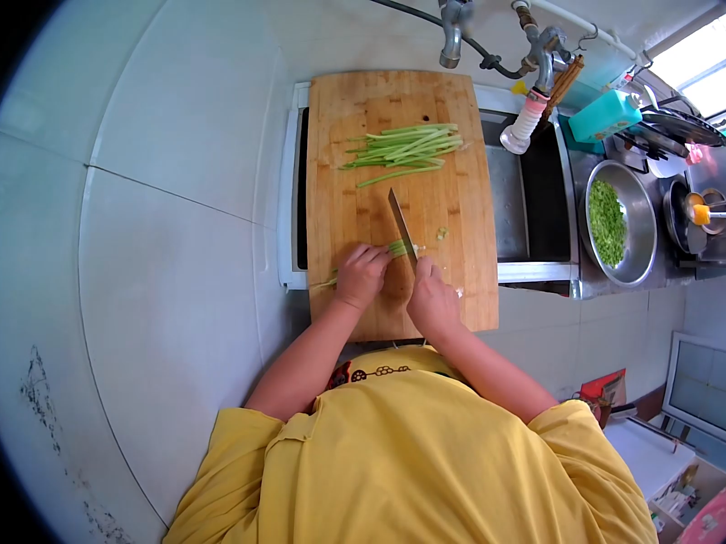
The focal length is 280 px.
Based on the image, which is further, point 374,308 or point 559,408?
point 374,308

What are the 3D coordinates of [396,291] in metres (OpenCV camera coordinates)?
(0.060, 0.036, 0.503)

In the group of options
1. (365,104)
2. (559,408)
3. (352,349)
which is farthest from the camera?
(352,349)

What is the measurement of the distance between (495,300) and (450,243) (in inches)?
5.67

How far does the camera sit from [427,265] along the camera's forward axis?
1.296ft

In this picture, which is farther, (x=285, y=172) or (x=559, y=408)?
(x=285, y=172)

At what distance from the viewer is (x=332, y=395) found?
0.34 meters

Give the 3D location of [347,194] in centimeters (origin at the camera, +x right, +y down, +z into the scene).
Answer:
(-3.0, -14.4, 50.3)

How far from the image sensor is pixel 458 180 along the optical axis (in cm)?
49.4

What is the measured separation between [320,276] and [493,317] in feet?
1.12

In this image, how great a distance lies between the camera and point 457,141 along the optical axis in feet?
1.57

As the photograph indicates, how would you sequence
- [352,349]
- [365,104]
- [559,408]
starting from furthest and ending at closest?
[352,349] > [365,104] > [559,408]

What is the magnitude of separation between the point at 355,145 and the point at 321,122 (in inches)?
3.58

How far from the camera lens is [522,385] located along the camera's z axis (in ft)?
1.00

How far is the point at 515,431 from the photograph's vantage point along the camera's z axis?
0.19m

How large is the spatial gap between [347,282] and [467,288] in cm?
22.8

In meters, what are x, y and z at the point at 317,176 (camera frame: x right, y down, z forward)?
(-0.088, -0.181, 0.505)

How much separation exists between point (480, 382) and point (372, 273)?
0.724ft

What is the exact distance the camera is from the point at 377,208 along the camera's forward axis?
1.646 feet

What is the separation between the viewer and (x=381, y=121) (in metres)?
0.49

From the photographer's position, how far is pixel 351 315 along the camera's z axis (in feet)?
1.40

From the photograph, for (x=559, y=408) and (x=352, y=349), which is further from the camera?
(x=352, y=349)

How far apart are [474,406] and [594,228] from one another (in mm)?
548
